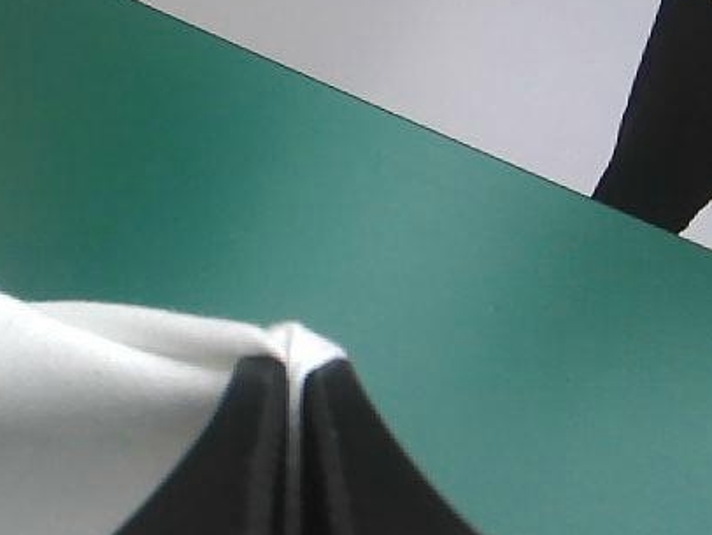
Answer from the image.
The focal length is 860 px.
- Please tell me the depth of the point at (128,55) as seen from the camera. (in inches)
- approximately 27.6 in
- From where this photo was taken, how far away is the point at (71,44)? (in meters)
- approximately 0.695 m
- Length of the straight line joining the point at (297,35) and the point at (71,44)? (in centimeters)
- approximately 109.4 cm
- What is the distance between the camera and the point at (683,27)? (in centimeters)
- approximately 89.8 cm
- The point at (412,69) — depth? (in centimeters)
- approximately 174.7 cm
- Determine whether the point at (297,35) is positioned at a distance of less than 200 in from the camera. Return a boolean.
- true
